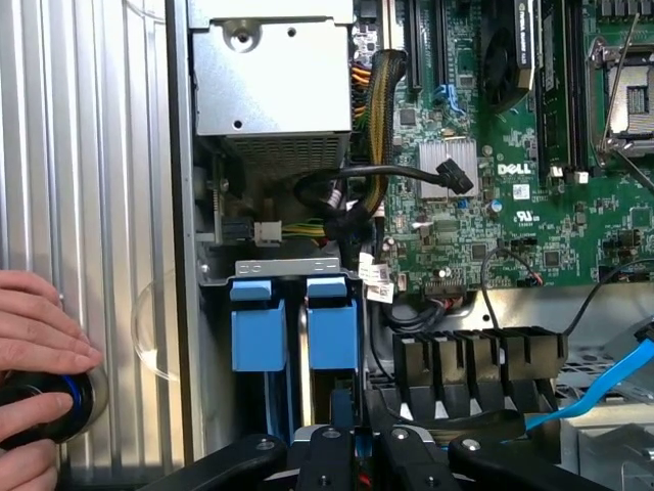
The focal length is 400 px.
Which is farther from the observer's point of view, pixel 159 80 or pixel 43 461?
pixel 159 80

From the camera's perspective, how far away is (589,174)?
30.9 cm

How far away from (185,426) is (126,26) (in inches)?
12.98

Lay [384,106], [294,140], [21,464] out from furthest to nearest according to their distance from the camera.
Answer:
1. [21,464]
2. [384,106]
3. [294,140]

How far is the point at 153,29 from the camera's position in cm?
33.3

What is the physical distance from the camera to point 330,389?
0.181m

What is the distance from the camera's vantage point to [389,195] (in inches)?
12.42

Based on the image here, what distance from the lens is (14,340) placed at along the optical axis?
0.267 metres

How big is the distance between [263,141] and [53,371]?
23.7cm

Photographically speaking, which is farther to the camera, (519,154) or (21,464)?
(519,154)

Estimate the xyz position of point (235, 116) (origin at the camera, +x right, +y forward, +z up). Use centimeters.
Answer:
(-3.7, 16.4, 5.5)

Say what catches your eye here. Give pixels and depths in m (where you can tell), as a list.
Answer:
- motherboard (531, 174): 0.319 m
- ribbed metal tabletop (113, 153): 0.333 m
- grey power supply box (271, 72): 0.164 m
- disk (332, 331): 0.175 m
- blue ring (77, 394)

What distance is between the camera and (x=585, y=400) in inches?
7.71

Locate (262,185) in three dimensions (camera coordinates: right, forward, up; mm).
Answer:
(-42, 267, 43)

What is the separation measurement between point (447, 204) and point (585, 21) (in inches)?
7.28

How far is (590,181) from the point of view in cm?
32.0

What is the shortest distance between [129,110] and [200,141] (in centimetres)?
21.2

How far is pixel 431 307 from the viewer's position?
12.23 inches
